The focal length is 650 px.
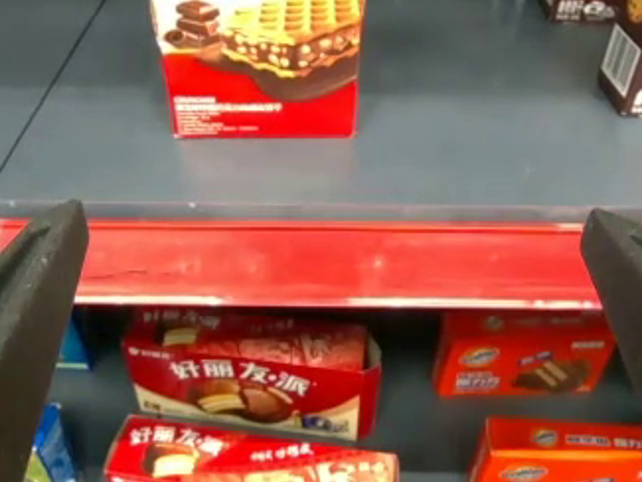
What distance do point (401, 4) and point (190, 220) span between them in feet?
0.847

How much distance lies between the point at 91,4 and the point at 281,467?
13.97 inches

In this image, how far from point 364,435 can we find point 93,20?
1.331 ft

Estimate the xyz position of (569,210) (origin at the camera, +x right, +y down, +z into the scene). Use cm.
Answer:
(10.6, -1.3, 27.9)

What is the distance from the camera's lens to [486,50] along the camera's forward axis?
0.393 meters

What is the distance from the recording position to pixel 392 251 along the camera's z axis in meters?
0.271

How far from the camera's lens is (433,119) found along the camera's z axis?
32.9cm

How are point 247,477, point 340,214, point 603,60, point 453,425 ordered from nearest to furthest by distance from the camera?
1. point 340,214
2. point 603,60
3. point 247,477
4. point 453,425

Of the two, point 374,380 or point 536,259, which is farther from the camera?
point 374,380

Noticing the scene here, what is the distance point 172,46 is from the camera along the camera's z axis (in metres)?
0.281

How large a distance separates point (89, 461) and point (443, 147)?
17.85 inches

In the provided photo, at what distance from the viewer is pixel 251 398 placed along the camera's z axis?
571 millimetres

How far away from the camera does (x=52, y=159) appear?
0.969 feet

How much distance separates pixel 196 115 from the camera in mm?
303

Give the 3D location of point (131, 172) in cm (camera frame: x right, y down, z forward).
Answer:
(-8.5, -3.0, 28.8)

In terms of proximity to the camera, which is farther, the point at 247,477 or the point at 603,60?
the point at 247,477

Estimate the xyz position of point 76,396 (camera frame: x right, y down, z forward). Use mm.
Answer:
(-241, 153, 624)

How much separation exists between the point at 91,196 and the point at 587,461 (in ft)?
1.292

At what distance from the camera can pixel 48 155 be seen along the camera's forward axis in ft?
0.978

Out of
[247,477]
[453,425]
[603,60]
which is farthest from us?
[453,425]

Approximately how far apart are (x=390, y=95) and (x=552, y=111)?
0.275ft

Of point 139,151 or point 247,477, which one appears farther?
point 247,477

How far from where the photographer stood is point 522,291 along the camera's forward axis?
27.8cm
